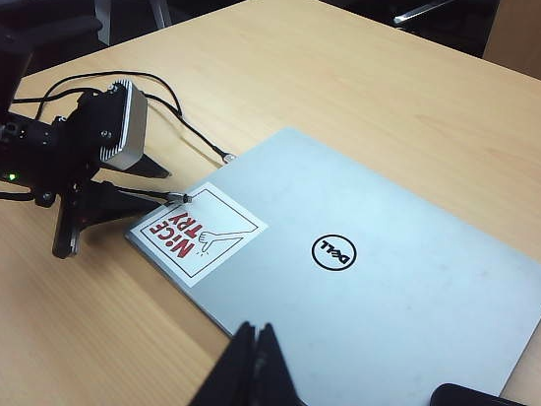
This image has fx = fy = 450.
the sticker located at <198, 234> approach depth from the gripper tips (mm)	256
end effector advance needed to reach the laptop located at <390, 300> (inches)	7.7
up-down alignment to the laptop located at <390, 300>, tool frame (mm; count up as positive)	-202
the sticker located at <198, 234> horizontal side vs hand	left
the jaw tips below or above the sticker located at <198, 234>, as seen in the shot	below
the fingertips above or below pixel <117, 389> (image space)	above
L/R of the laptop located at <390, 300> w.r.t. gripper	right
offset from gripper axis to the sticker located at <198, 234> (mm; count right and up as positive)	[-91, -186]
